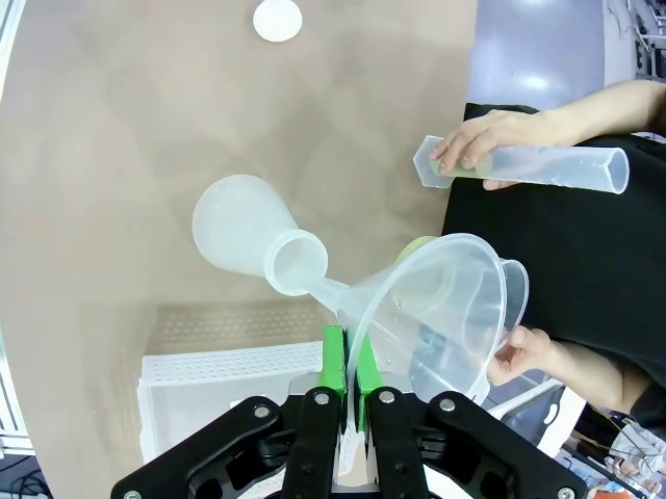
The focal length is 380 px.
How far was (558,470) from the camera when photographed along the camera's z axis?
0.068 metres

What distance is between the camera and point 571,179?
27.3 cm

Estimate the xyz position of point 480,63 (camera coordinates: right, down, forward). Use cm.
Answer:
(73.2, -96.4, 164.1)

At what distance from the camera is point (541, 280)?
1.456 feet

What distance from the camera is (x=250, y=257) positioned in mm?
291

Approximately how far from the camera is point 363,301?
0.138 m

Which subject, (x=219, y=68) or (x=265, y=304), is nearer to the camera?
(x=219, y=68)

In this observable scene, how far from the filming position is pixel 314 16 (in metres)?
0.378

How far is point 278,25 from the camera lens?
35.6cm

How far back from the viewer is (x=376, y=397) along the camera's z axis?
0.334 feet

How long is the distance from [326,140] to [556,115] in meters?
0.282

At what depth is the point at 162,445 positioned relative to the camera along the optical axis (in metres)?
0.419

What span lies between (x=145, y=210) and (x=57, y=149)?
11.5 cm

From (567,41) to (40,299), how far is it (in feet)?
10.036

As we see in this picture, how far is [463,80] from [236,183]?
373mm

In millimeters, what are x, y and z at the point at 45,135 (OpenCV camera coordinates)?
(-283, -116, 276)

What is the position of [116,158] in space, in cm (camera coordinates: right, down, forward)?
(-21.7, -9.5, 32.1)

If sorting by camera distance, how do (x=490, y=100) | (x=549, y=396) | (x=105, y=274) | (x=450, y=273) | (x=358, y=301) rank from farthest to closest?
1. (x=490, y=100)
2. (x=549, y=396)
3. (x=105, y=274)
4. (x=450, y=273)
5. (x=358, y=301)

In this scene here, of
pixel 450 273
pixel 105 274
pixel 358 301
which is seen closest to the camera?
pixel 358 301

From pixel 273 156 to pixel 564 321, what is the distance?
1.371 feet

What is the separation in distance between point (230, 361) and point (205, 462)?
1.157ft

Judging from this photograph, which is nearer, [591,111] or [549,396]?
[591,111]
